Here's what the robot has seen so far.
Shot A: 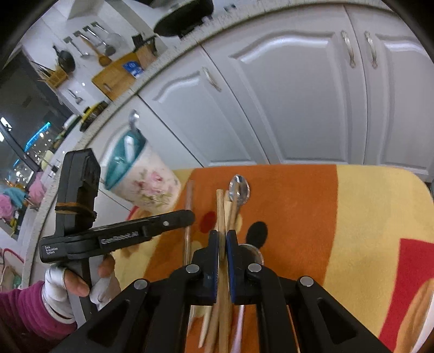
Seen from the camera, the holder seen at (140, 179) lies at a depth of 10 inches.
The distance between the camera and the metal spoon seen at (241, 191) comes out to 9 inches.
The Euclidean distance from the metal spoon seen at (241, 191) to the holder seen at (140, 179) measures 6 inches.
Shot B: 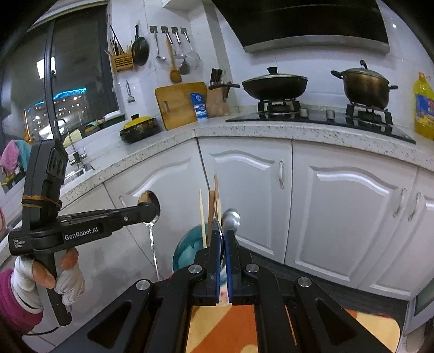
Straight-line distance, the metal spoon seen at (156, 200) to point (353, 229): 24 inches.
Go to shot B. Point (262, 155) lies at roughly 23 inches from the camera.
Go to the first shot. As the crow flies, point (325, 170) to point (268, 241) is 4 inches.
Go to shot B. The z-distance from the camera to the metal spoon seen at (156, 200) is 8 inches.
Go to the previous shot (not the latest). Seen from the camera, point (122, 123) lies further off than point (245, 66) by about 9 inches.
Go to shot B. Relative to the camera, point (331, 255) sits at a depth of 22 inches.
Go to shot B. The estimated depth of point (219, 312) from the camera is 11 inches.
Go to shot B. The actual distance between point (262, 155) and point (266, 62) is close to 29 inches.
